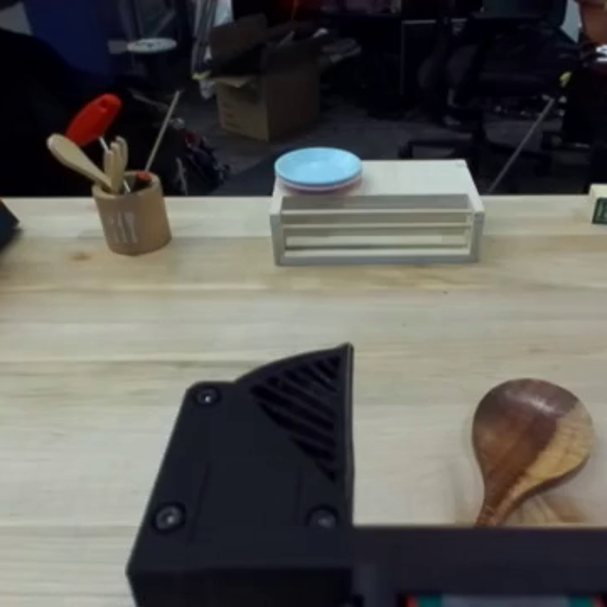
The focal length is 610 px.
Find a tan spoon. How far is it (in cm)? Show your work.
Pixel: (531, 418)
Edges: (476, 453), (591, 449)
Size in pixels = sqrt((591 - 476)^2 + (453 - 449)^2) = 115 px
Physical size: about 6.9 cm
Depth = focal length * physical size / size in pixels = 610 * 6.9 / 115 = 36.6 cm
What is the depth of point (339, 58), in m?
3.486
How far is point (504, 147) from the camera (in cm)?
286.7
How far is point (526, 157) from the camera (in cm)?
289.5
